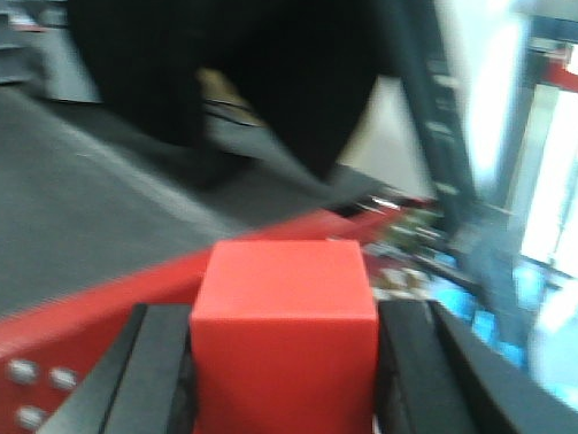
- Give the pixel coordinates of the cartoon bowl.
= Can't see any cartoon bowl.
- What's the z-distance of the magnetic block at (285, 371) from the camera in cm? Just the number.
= 10.0
